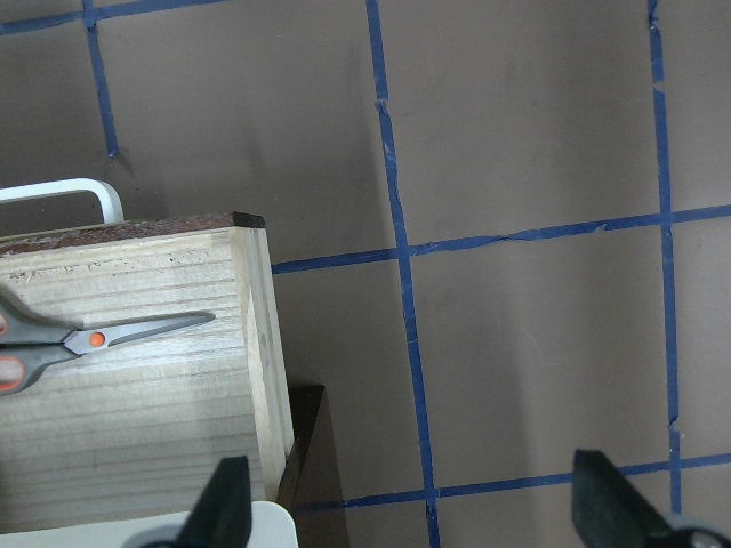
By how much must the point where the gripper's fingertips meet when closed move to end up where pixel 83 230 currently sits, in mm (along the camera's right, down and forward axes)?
(-177, -83, 149)

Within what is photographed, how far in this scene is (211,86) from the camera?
462mm

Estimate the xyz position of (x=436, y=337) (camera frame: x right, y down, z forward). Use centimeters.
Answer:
(6.4, 5.9, 49.4)

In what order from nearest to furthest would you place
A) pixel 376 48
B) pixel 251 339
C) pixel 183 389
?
pixel 251 339 → pixel 183 389 → pixel 376 48

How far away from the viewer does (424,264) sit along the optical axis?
1.588ft

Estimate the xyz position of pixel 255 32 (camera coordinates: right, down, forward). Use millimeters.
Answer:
(-97, -207, 456)

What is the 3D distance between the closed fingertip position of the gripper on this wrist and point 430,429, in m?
0.363

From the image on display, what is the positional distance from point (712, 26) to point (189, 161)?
0.468 m

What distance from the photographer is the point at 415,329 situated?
1.618 feet

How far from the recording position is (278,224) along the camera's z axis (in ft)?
1.575

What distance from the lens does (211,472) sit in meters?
0.381

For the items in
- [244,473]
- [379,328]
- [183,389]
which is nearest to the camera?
[244,473]

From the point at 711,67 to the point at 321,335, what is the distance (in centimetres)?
41.5

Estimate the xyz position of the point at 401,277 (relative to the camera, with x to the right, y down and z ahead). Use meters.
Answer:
(0.031, 0.004, 0.486)

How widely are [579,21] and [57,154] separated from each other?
0.471 m

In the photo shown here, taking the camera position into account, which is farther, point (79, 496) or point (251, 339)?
point (79, 496)

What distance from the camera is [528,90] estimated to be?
0.461 meters

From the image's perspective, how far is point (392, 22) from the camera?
0.453 m

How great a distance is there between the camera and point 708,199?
473 millimetres

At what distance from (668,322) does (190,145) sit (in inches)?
18.26

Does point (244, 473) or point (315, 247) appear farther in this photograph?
point (315, 247)

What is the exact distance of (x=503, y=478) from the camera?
515 mm

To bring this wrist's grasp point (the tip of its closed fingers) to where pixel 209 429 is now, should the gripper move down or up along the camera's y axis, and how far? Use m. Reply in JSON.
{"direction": "down", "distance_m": 0.053}

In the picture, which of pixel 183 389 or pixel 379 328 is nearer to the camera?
pixel 183 389

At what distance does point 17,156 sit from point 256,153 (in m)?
0.215

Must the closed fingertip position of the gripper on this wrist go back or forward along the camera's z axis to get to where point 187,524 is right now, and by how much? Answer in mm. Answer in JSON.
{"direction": "back", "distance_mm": 48}

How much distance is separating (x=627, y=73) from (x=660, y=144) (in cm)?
6.8
